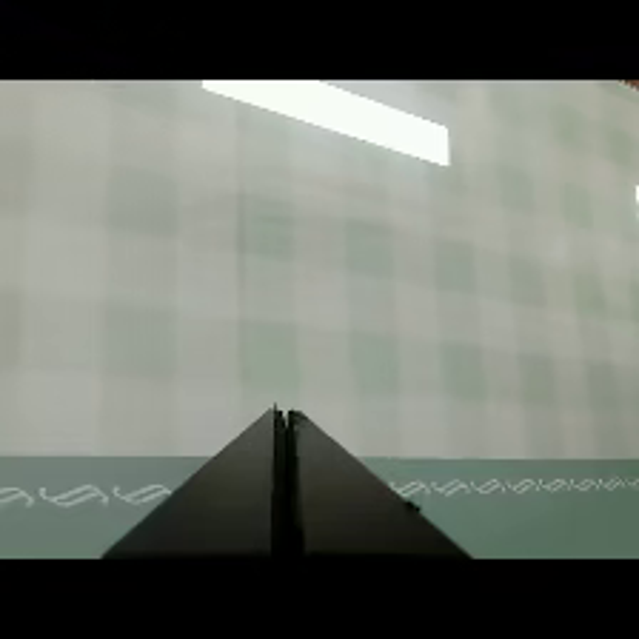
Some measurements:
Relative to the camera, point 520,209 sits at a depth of 21.3 inches.
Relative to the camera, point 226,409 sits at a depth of 14.6 inches.
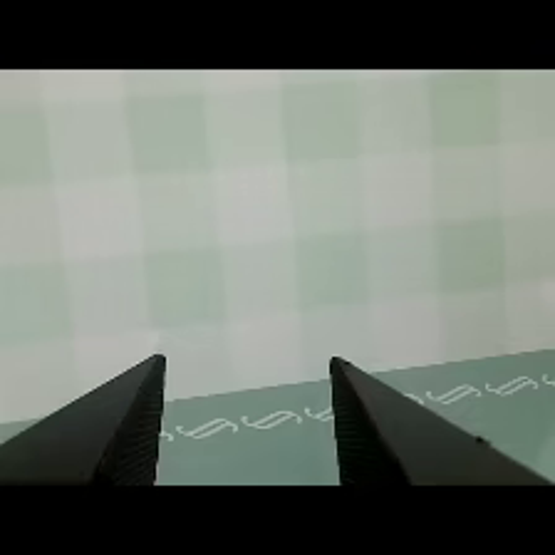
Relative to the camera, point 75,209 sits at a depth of 11.7 inches.
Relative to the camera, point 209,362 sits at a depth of 12.3 inches.
